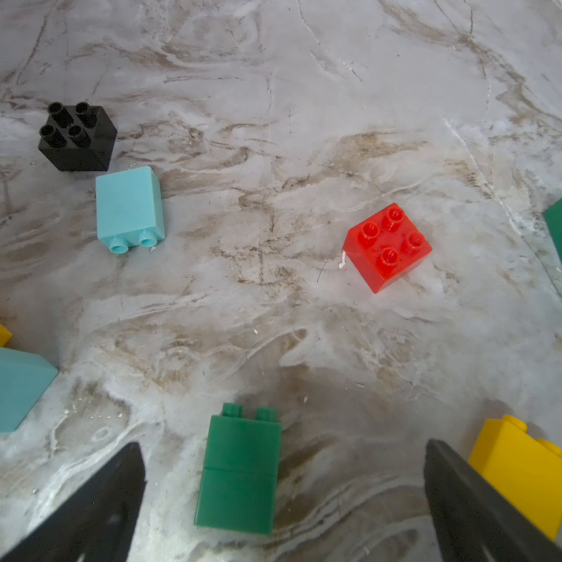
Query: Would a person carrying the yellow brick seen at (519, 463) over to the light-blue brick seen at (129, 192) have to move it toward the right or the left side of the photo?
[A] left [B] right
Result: [A] left
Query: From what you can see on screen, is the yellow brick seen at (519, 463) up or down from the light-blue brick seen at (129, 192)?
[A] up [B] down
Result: [B] down
